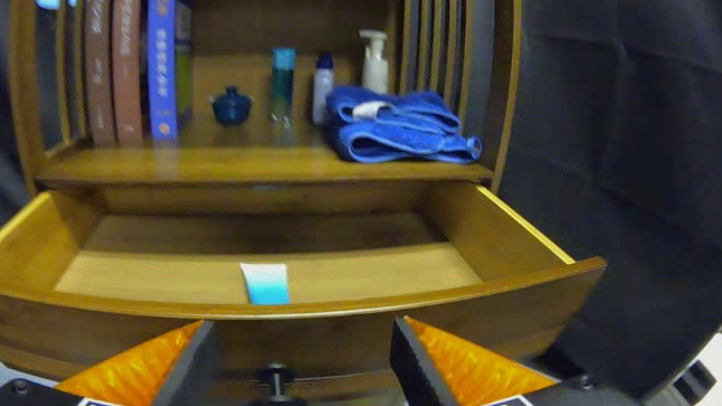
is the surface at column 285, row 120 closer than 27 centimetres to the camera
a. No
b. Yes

a.

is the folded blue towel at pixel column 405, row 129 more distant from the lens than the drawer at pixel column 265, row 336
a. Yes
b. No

a.

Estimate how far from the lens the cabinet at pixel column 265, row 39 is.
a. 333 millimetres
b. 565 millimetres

b.

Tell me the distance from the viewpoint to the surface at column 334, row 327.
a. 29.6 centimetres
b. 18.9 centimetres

b.

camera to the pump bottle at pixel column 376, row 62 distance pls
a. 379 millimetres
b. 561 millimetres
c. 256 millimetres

b.

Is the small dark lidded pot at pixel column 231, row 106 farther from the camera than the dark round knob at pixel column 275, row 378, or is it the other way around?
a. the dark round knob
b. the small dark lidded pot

b.

